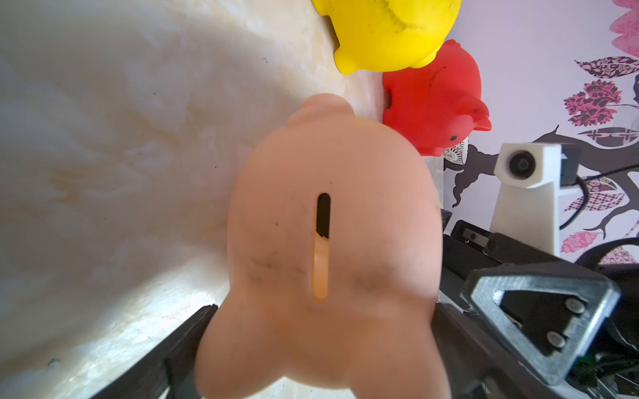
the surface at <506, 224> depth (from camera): 7.5 inches.
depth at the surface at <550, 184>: 6.4 inches.
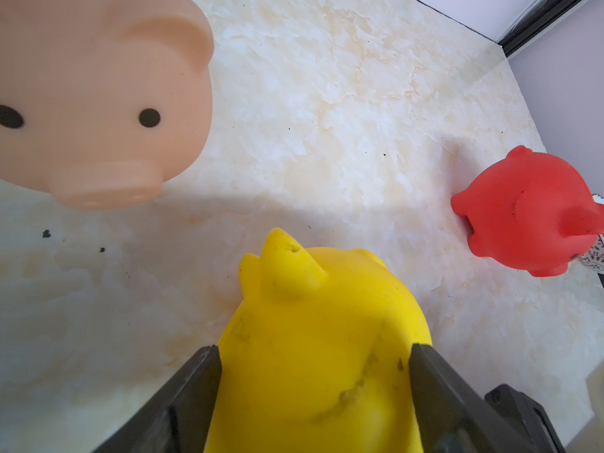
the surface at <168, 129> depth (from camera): 4.1 inches.
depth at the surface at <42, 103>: 3.1 inches.
